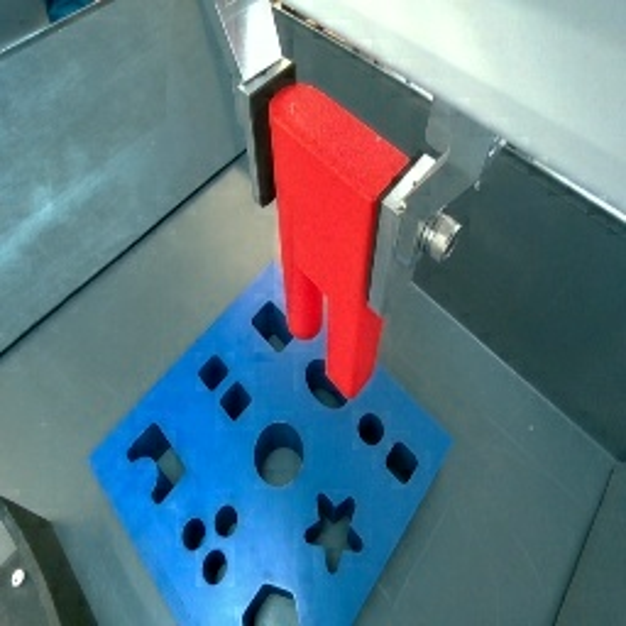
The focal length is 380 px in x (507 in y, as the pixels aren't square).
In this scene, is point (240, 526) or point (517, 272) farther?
point (517, 272)

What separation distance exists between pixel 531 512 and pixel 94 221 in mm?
551

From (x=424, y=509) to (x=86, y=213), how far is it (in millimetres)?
472

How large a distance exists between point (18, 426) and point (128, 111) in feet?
1.057

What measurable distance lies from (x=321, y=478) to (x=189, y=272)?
272 millimetres

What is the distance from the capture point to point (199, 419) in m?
0.348

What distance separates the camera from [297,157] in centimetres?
12.7

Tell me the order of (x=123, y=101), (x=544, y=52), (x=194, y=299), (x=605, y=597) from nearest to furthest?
(x=544, y=52) < (x=605, y=597) < (x=194, y=299) < (x=123, y=101)

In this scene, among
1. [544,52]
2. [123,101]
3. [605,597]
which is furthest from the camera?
[123,101]

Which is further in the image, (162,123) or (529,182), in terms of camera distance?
(162,123)

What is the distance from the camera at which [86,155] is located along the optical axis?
1.597ft

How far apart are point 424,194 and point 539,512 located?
0.354 m

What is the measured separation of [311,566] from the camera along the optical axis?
11.58 inches

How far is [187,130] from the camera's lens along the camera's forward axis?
54.4 centimetres

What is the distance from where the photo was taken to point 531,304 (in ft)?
1.217

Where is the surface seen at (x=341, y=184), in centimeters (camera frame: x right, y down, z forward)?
(1.1, -2.9, 11.5)

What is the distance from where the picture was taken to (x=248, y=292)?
0.408 metres

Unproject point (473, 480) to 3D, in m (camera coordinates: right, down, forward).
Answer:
(0.163, 0.123, 0.369)

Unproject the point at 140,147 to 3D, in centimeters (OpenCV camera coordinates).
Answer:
(-22.4, -16.8, 51.3)

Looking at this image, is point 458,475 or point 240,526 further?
point 458,475

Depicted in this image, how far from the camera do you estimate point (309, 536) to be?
12.45 inches

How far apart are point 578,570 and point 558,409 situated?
12.0 cm

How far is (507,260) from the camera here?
0.369m
